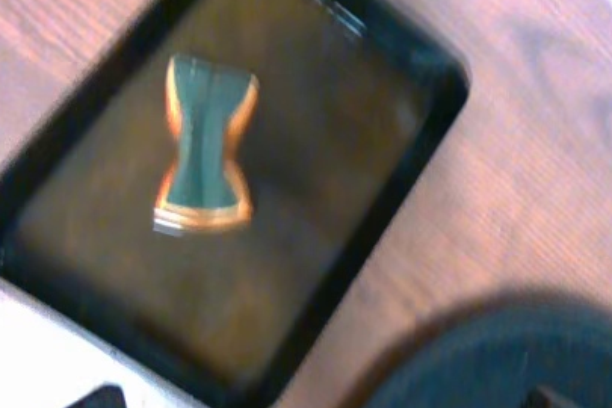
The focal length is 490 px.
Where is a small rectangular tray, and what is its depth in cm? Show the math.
Location: (209, 304)
Endpoints: (90, 73), (370, 249)
Apparent span = sqrt((370 - 90)^2 + (249 - 73)^2) = 331 px
True span ≈ 19.6 cm
Depth = focal length * true span / apparent span = 490 * 19.6 / 331 = 29.0 cm
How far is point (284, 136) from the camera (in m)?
0.323
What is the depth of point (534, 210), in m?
0.378
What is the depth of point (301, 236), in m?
0.321
